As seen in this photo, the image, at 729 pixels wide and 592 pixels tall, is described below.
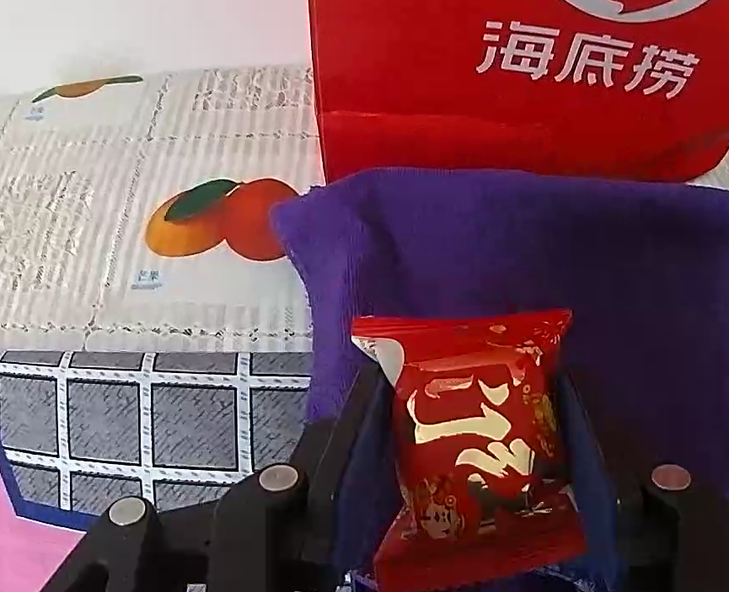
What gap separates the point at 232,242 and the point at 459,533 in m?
0.180

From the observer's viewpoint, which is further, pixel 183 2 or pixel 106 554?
pixel 183 2

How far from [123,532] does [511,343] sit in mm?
88

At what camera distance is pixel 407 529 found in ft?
0.338

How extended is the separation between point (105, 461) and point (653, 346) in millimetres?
245

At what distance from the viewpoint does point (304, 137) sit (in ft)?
0.905

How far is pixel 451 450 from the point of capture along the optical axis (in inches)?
4.01

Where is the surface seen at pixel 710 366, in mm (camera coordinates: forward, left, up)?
(202, -159, -37)

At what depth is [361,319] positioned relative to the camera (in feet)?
0.431

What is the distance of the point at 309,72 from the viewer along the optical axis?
300mm

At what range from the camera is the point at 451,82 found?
196mm

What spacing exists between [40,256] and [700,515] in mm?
289

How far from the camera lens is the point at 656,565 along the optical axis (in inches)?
2.36

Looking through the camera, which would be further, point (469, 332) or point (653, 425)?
point (653, 425)

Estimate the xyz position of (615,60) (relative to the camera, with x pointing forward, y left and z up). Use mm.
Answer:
(175, -98, 95)

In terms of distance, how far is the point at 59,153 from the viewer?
0.269 meters

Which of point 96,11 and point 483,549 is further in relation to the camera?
point 96,11

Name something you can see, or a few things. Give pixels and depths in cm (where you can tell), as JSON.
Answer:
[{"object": "red snack packet", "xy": [477, 445], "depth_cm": 10.1}, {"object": "purple cloth", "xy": [609, 269], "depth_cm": 22.1}, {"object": "table cover", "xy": [18, 461]}]
